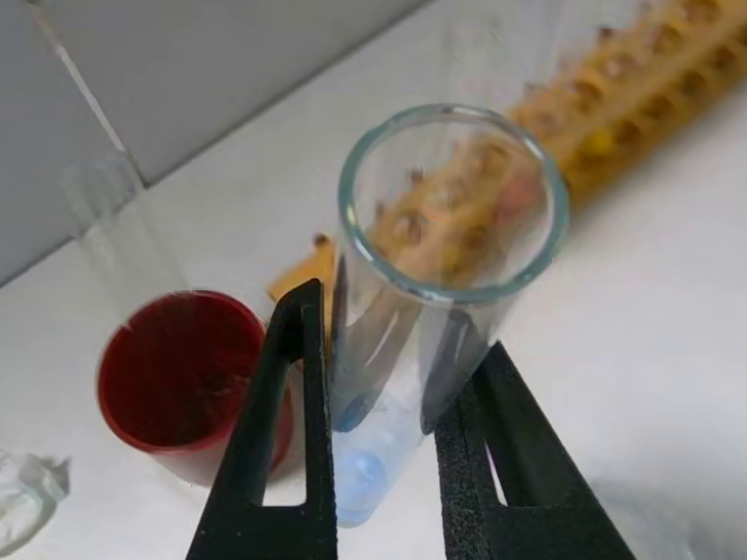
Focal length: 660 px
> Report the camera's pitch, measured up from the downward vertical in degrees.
32
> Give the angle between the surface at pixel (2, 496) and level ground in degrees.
39
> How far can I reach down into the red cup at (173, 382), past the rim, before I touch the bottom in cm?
7.9
